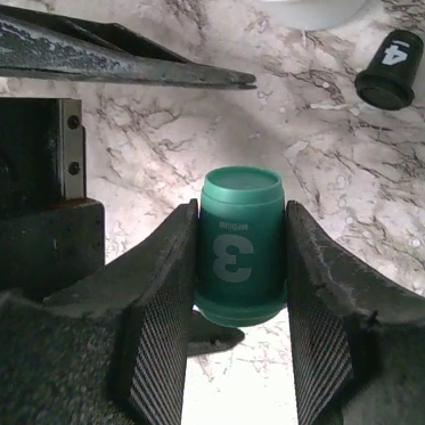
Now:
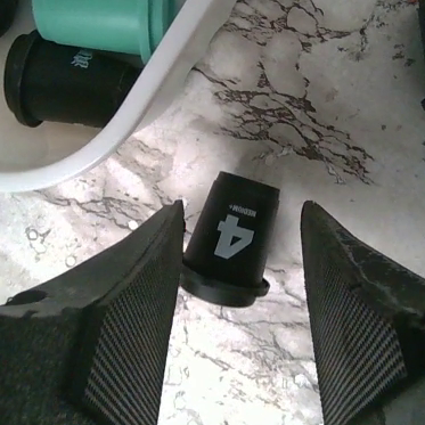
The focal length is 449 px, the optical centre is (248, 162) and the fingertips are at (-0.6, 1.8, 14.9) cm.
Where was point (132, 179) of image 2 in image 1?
[329, 58]
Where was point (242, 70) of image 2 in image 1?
out of view
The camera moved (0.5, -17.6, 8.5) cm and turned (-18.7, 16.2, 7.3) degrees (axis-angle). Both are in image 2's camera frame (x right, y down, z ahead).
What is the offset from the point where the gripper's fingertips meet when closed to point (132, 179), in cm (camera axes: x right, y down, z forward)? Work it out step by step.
In image 1: (329, 58)
Lens distortion: small
Corrected for the turn = (329, 58) rotated by (18.7, -16.2, -7.3) degrees = (176, -118)
Disparity in y = -118 - 179 = -297 px
Pixels from centre = -118 - 162 = -280 px
Depth = (focal length * move down - pixels from centre * move ahead) / disparity = (449 * (-17.6) - (-280) * 8.5) / (-297) = (-7902.4 - (-2380)) / (-297) = -5522.4 / (-297) = 18.6 cm
Right of the camera = (x - centre x) * depth / focal length = (132 - 248) * 18.6 / 449 = -4.8 cm
Down from the camera = (y - centre y) * depth / focal length = (179 - 162) * 18.6 / 449 = 0.7 cm
From the fingertips = (right, down, depth) - fingertips = (-4.8, 0.7, 18.6) - (-0.6, 1.8, 14.9) = (-4.2, -1.1, 3.7) cm
Between the fingers? no
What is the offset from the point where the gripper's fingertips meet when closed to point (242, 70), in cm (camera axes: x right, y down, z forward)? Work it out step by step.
In image 1: out of view, so can't triangulate
Depth by eye ~ 17.4 cm
Right of the camera = (x - centre x) * depth / focal length = (242 - 248) * 17.4 / 449 = -0.2 cm
Down from the camera = (y - centre y) * depth / focal length = (70 - 162) * 17.4 / 449 = -3.6 cm
From the fingertips = (right, down, depth) - fingertips = (-0.2, -3.6, 17.4) - (-0.6, 1.8, 14.9) = (0.4, -5.4, 2.5) cm
Between the fingers? no
